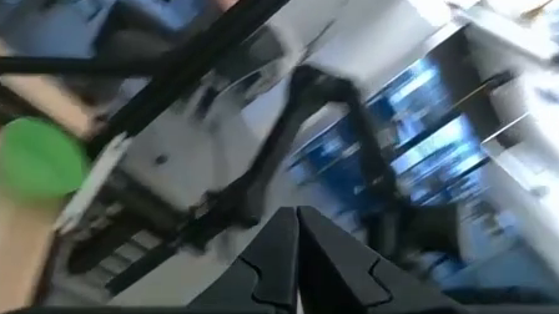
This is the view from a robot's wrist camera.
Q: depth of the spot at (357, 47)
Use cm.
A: 398.4 cm
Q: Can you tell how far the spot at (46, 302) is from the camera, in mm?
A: 442 mm
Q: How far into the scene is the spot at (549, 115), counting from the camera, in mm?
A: 3644 mm
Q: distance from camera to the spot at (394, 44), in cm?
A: 397.1 cm
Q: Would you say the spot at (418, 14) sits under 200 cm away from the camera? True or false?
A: False
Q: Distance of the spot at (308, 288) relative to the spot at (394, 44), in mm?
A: 4194 mm
